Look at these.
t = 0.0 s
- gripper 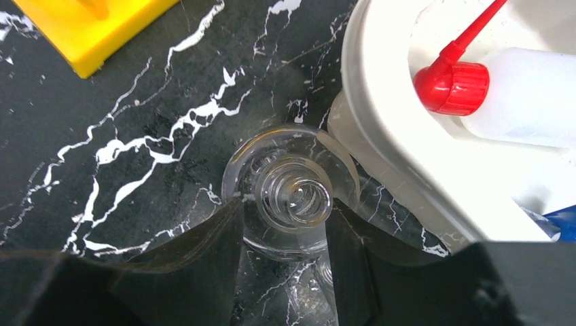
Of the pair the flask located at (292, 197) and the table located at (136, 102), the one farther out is the table.
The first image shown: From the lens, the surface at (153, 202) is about 20.2 centimeters away.
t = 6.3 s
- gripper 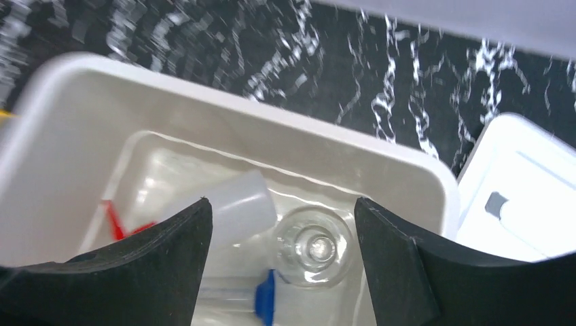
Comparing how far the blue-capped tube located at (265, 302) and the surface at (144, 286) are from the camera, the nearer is the surface at (144, 286).
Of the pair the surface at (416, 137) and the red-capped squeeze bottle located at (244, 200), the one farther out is the surface at (416, 137).
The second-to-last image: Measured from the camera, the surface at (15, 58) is 19.1 centimeters away.
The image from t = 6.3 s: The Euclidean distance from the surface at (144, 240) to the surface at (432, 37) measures 43.8 centimeters.
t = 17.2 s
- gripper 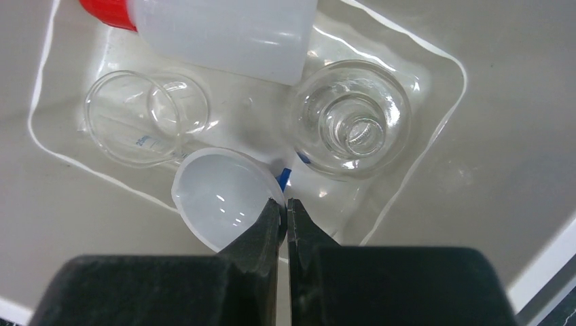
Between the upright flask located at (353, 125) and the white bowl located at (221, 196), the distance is 8.9 centimeters.
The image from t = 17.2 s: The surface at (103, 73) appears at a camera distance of 23.5 centimeters.
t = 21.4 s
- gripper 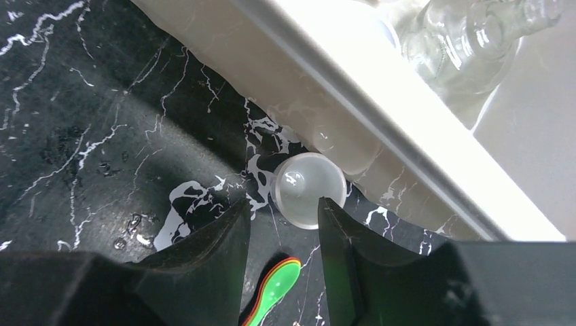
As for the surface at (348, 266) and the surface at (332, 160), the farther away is the surface at (332, 160).
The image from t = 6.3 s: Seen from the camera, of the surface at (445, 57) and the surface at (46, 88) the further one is the surface at (445, 57).
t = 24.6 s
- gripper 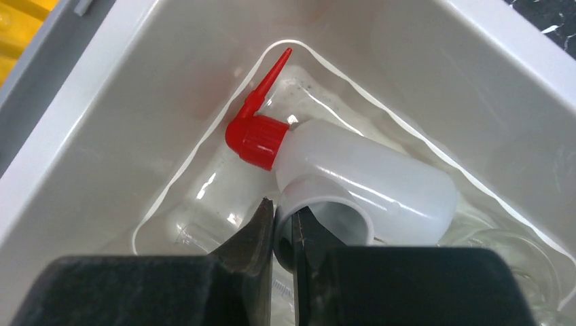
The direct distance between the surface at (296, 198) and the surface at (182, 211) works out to 14.1 centimeters.
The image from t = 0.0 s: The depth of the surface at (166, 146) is 20.3 centimeters.
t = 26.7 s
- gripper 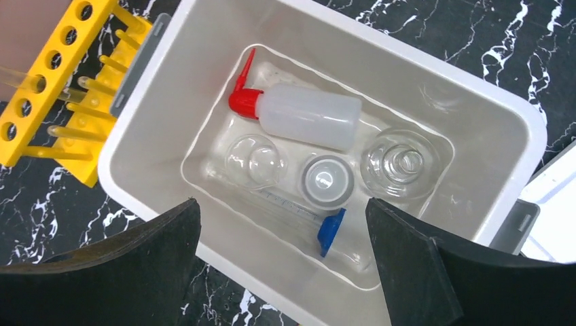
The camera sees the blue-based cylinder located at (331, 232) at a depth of 31.6 centimeters.
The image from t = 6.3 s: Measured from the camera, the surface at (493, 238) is 33.4 centimeters away.
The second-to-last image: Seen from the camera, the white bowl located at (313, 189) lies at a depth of 14.1 centimeters.
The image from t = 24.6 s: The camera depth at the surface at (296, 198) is 13.3 centimeters.
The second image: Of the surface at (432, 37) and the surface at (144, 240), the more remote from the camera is the surface at (432, 37).
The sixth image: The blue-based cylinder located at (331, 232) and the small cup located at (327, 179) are 6.3 centimeters apart.
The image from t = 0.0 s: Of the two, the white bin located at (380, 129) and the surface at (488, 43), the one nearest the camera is the white bin located at (380, 129).
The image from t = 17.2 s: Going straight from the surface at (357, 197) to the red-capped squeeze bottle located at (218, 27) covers 17.1 centimeters.
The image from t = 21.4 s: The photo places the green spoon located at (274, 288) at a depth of 19.7 centimeters.
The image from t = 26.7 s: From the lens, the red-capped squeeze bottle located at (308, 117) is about 31.2 centimeters away.
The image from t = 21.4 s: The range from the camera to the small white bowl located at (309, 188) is 18.7 centimeters.
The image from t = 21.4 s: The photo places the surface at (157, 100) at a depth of 17.6 centimeters.
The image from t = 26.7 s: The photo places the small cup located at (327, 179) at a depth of 34.9 centimeters.
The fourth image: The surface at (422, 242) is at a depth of 25.4 centimeters.
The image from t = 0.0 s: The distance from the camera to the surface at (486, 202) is 7.1 centimeters.
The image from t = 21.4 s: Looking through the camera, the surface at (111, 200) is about 16.9 centimeters away.
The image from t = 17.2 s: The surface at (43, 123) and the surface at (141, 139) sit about 6.6 centimeters from each other.
